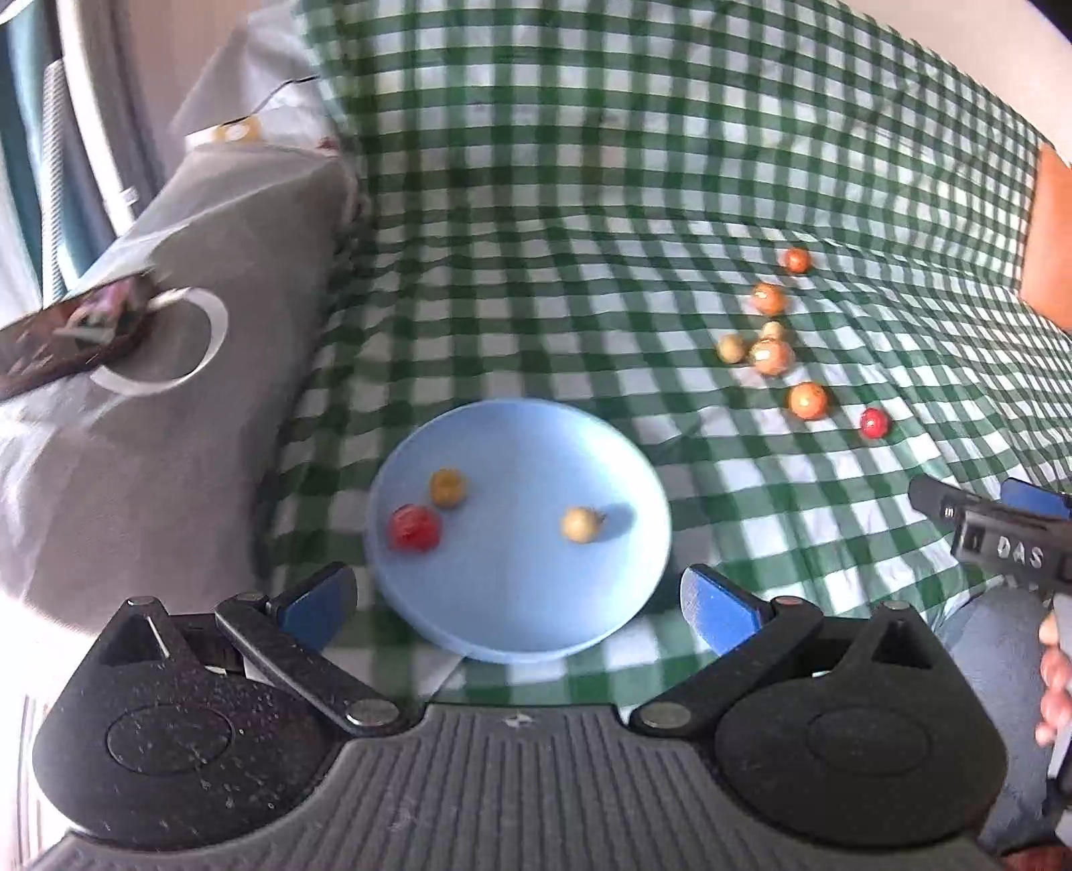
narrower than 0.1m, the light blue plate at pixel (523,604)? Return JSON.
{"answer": false}
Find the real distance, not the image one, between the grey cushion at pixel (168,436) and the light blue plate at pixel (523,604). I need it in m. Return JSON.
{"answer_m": 0.231}
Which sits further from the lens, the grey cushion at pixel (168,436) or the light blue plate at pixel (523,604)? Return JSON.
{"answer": "light blue plate"}
